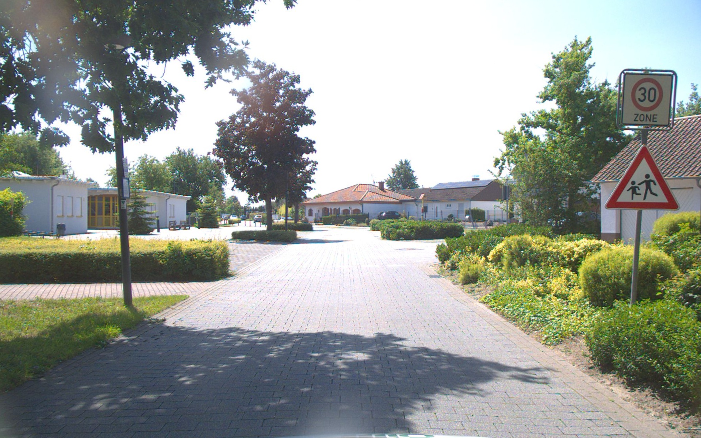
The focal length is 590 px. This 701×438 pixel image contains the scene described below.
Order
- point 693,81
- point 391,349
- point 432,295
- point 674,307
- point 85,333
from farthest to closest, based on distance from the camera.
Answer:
point 693,81 → point 432,295 → point 85,333 → point 391,349 → point 674,307

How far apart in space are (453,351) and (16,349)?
16.1 feet

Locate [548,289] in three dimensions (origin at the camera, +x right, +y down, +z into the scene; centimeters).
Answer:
(311, 113, 951)

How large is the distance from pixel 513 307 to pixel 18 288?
9.57 meters

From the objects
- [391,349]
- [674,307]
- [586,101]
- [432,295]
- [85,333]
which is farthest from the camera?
[586,101]

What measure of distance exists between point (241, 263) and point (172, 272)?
5.18 meters

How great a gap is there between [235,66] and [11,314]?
5.28 meters

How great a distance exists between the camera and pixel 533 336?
7.36 metres

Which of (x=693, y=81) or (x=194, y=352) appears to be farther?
(x=693, y=81)

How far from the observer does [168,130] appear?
26.8 feet

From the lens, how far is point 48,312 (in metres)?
9.30

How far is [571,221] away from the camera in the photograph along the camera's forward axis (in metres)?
28.4

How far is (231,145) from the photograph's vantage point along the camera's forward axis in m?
35.3

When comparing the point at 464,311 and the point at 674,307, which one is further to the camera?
the point at 464,311

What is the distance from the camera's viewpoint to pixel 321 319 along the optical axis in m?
8.58

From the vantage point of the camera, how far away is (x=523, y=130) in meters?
30.4

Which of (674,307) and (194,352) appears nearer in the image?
(674,307)

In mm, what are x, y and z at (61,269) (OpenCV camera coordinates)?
(-6502, 1139, 13019)

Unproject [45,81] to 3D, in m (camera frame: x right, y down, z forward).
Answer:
(-3.84, -1.58, 7.27)

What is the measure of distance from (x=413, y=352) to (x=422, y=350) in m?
0.19

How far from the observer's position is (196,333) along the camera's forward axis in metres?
7.92

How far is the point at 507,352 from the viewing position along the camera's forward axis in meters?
6.68

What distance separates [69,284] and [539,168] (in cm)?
2128
